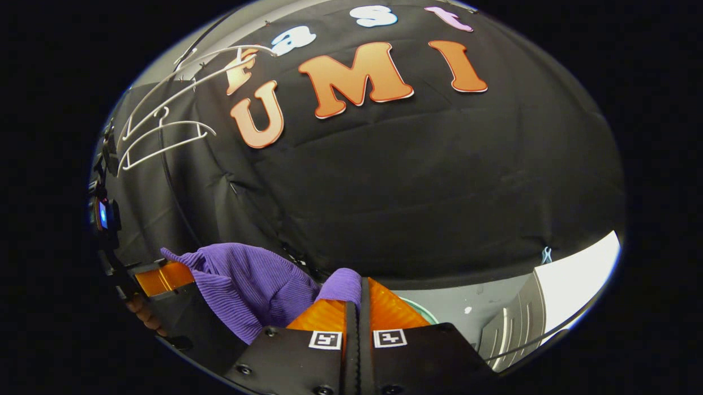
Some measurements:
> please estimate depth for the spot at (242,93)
About 60.9 cm.
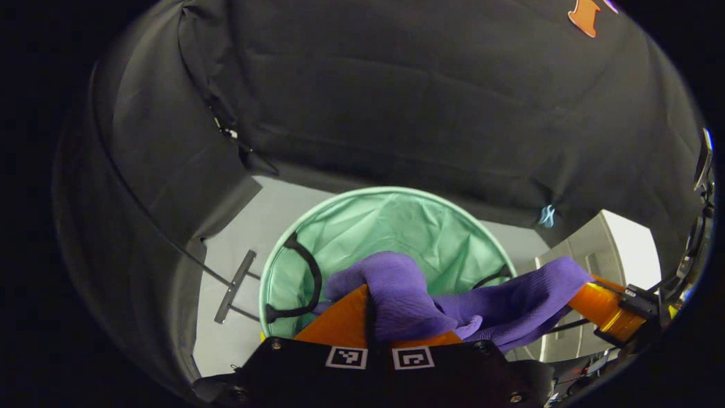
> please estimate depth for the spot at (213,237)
About 61.9 cm.
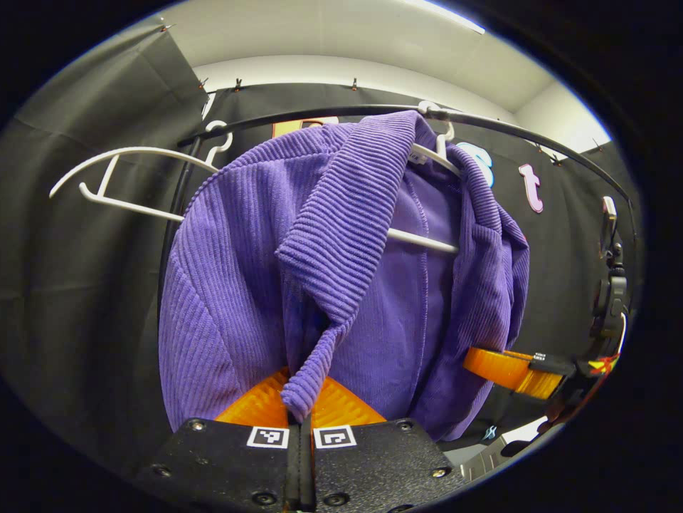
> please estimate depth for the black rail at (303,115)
About 23.4 cm.
